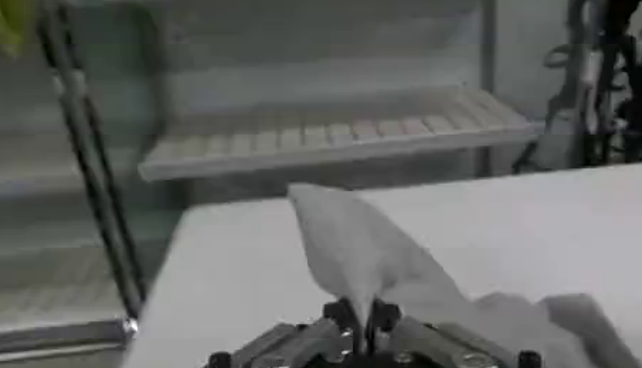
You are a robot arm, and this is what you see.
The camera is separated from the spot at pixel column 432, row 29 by 1.31 metres.
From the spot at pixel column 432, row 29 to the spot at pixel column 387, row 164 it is 0.41 metres.
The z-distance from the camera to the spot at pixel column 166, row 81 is 1.30 metres.
